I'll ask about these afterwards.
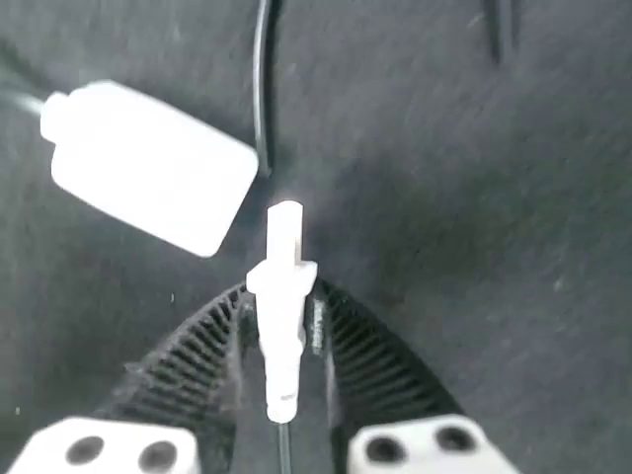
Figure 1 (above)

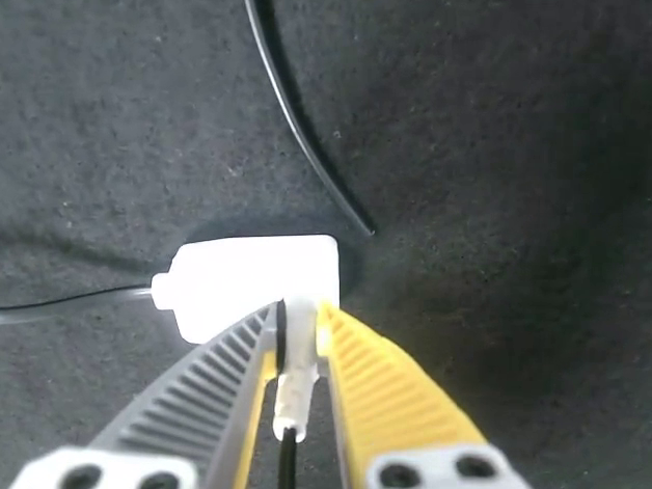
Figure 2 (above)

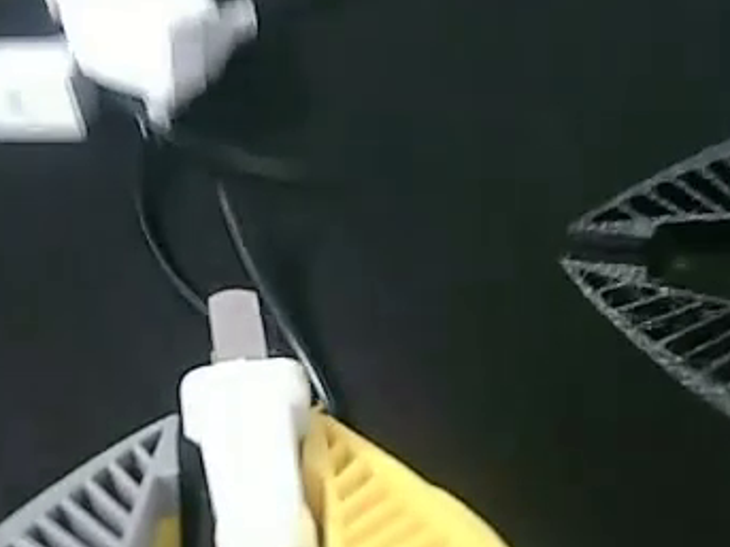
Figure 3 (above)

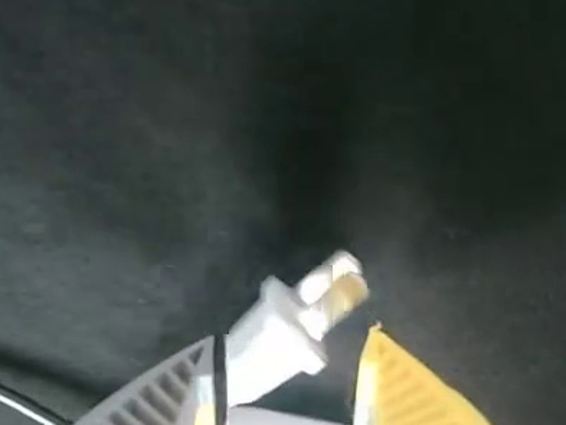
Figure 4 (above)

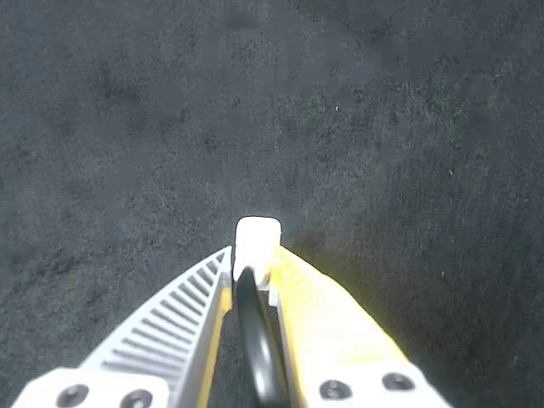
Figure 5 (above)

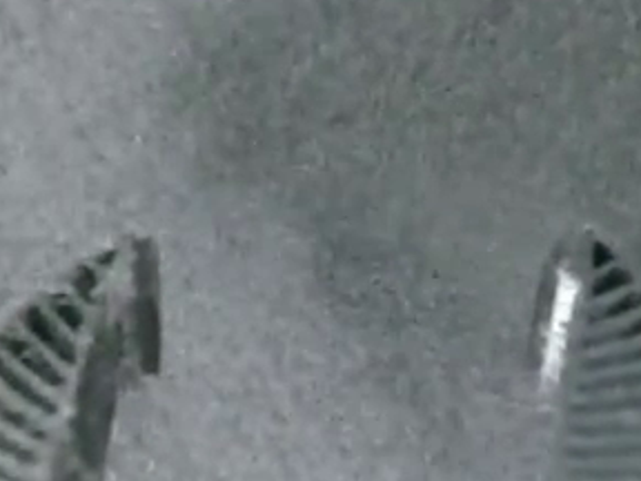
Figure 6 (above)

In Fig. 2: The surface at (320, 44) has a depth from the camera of 8.0 cm.
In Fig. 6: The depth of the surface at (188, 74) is 13.8 cm.
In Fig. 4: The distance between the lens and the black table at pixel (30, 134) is 12.5 cm.
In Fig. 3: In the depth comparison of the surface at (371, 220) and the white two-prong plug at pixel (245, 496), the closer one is the white two-prong plug at pixel (245, 496).
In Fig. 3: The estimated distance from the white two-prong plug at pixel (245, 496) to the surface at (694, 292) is 7.8 cm.
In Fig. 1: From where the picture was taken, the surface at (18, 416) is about 19.3 cm away.
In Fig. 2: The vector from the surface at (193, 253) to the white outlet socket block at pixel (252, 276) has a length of 1.5 cm.
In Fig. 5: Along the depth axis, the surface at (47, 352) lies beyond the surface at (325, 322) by 6.6 cm.
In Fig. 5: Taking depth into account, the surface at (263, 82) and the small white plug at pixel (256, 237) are 8.7 cm apart.
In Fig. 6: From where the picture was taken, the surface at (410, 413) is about 14.4 cm away.
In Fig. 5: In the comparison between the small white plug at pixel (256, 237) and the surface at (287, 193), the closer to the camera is the small white plug at pixel (256, 237).
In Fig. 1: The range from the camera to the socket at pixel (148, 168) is 12.0 cm.
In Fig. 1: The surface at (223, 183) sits 12.0 cm from the camera.
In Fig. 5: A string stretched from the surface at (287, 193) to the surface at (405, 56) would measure 9.0 cm.
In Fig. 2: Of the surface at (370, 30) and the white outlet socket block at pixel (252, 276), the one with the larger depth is the white outlet socket block at pixel (252, 276).
